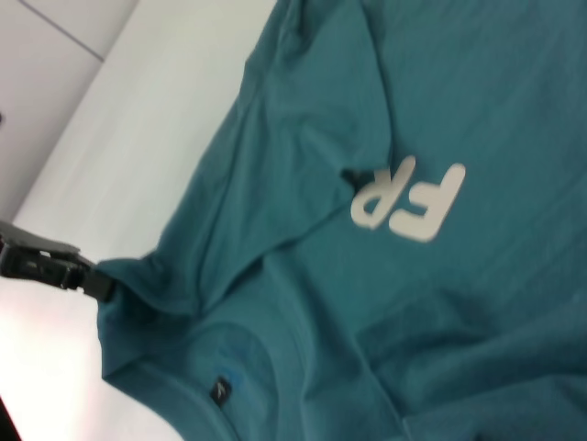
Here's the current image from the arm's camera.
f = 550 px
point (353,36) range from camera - 42.3 centimeters.
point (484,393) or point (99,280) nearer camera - Point (484,393).
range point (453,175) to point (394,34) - 13.8 centimeters.
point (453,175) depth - 31.3 centimeters.
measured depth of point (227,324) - 39.1 centimeters.
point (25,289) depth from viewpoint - 65.8 centimeters.
